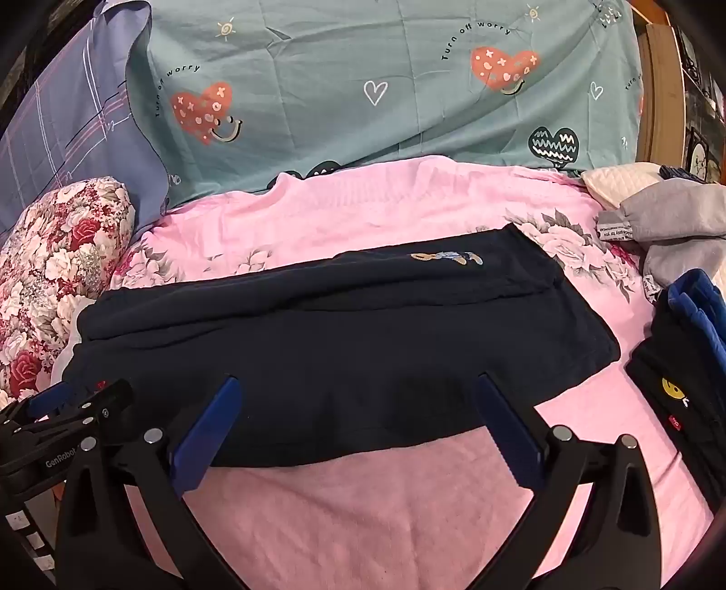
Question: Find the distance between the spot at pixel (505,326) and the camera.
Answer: About 22.8 centimetres from the camera.

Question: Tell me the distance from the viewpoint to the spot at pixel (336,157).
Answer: 47.7 centimetres.

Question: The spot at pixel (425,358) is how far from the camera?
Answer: Maybe 21.9 centimetres.

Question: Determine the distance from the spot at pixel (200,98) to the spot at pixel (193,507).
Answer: Roughly 61.4 centimetres.

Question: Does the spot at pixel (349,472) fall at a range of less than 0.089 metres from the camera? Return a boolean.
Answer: false

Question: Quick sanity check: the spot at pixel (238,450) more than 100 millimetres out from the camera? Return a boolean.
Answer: true

